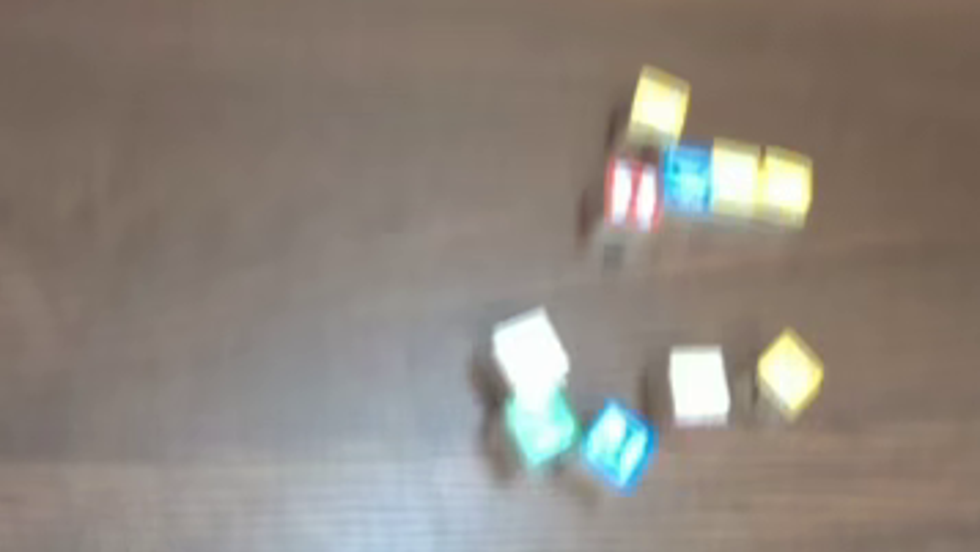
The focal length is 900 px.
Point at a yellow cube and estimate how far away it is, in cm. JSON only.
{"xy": [786, 377], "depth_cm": 45.3}
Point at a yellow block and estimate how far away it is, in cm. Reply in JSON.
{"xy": [786, 171], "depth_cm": 49.4}
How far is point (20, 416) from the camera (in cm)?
37.0
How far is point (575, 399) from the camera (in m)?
0.45
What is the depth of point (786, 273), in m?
0.51
